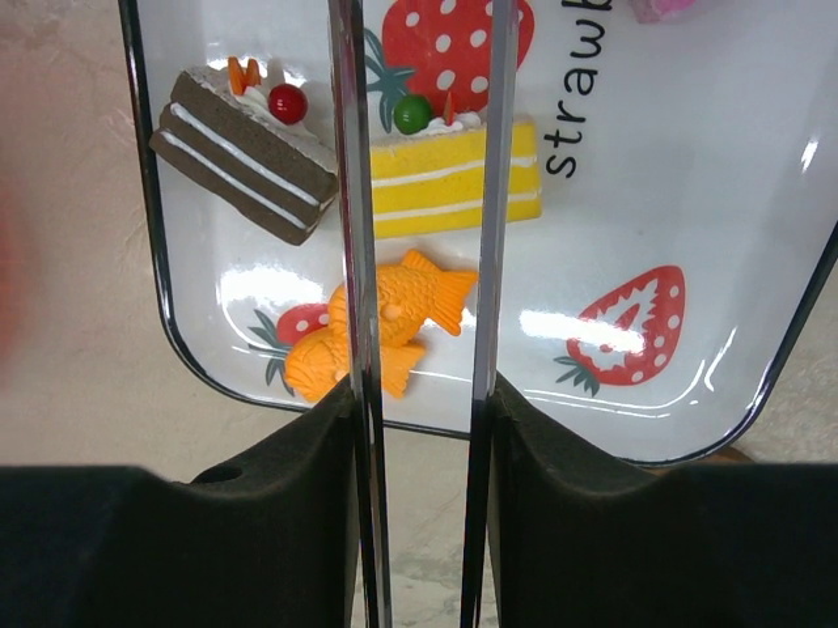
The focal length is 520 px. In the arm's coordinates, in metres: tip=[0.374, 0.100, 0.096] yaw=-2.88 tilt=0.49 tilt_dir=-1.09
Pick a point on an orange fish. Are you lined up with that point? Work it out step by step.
Orange fish: at (417, 291)
Going straight down, the gripper lands at: (444, 293)
Offset right in the picture ≈ -0.011 m
Offset up in the picture ≈ 0.002 m
Picture right, in the arm's axes = (cos(yaw), sin(yaw)) = (cos(-2.88), sin(-2.88)) = (-0.966, -0.259)
Picture up, in the arm's axes = (-sin(yaw), cos(yaw)) = (0.259, -0.966)
Move = offset right * picture right + offset up * picture up = -0.011 * (-0.966, -0.259) + 0.002 * (0.259, -0.966) = (0.011, 0.001) m
Target = tip + move = (0.374, 0.100) + (0.011, 0.001) = (0.385, 0.101) m
Distance to move = sqrt(0.011^2 + 0.001^2) = 0.011 m
Lined up (within 0.02 m)? 0.011 < 0.02, so yes
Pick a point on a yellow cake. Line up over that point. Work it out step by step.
Yellow cake: at (426, 175)
Going straight down, the gripper lands at: (444, 293)
Offset right in the picture ≈ -0.005 m
Offset up in the picture ≈ 0.050 m
Picture right, in the arm's axes = (cos(yaw), sin(yaw)) = (cos(-2.88), sin(-2.88)) = (-0.966, -0.259)
Picture up, in the arm's axes = (-sin(yaw), cos(yaw)) = (0.259, -0.966)
Move = offset right * picture right + offset up * picture up = -0.005 * (-0.966, -0.259) + 0.050 * (0.259, -0.966) = (0.018, -0.047) m
Target = tip + move = (0.374, 0.100) + (0.018, -0.047) = (0.392, 0.053) m
Distance to move = sqrt(0.018^2 + (-0.047)^2) = 0.050 m
Lined up before the move (within 0.02 m)? 0.050 >= 0.02, so no
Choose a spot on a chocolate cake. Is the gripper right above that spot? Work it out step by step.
Chocolate cake: at (263, 164)
Going straight down, the gripper lands at: (444, 293)
Offset right in the picture ≈ -0.063 m
Offset up in the picture ≈ 0.053 m
Picture right, in the arm's axes = (cos(yaw), sin(yaw)) = (cos(-2.88), sin(-2.88)) = (-0.966, -0.259)
Picture up, in the arm's axes = (-sin(yaw), cos(yaw)) = (0.259, -0.966)
Move = offset right * picture right + offset up * picture up = -0.063 * (-0.966, -0.259) + 0.053 * (0.259, -0.966) = (0.075, -0.035) m
Target = tip + move = (0.374, 0.100) + (0.075, -0.035) = (0.449, 0.065) m
Distance to move = sqrt(0.075^2 + (-0.035)^2) = 0.083 m
Lined up (within 0.02 m)? 0.083 >= 0.02, so no
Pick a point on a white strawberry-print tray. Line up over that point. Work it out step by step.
White strawberry-print tray: at (661, 284)
Going straight down, the gripper lands at: (444, 293)
Offset right in the picture ≈ 0.089 m
Offset up in the picture ≈ 0.003 m
Picture right, in the arm's axes = (cos(yaw), sin(yaw)) = (cos(-2.88), sin(-2.88)) = (-0.966, -0.259)
Picture up, in the arm's axes = (-sin(yaw), cos(yaw)) = (0.259, -0.966)
Move = offset right * picture right + offset up * picture up = 0.089 * (-0.966, -0.259) + 0.003 * (0.259, -0.966) = (-0.085, -0.026) m
Target = tip + move = (0.374, 0.100) + (-0.085, -0.026) = (0.289, 0.074) m
Distance to move = sqrt((-0.085)^2 + (-0.026)^2) = 0.089 m
Lined up before the move (within 0.02 m)? 0.089 >= 0.02, so no
